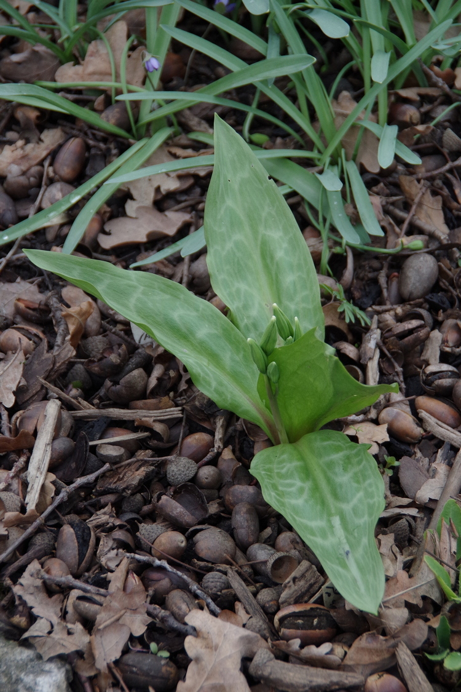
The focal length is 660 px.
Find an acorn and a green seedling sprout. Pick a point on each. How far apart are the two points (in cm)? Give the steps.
Acorn: pixel (305, 624), depth ≈ 22.8 cm
Green seedling sprout: pixel (289, 372), depth ≈ 23.8 cm
Offset in the image plane ≈ 8.6 cm
Depth offset = 23.8 - 22.8 = 1.0 cm
Total distance = sqrt(offset in the image plane^2 + depth offset^2) = sqrt(8.6^2 + 1.0^2) = 8.7 cm
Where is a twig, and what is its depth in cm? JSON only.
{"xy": [182, 576], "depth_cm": 24.3}
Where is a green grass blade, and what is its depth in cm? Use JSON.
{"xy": [390, 77], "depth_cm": 33.5}
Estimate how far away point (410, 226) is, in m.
0.351
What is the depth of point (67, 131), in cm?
38.3
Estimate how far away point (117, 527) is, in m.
0.263
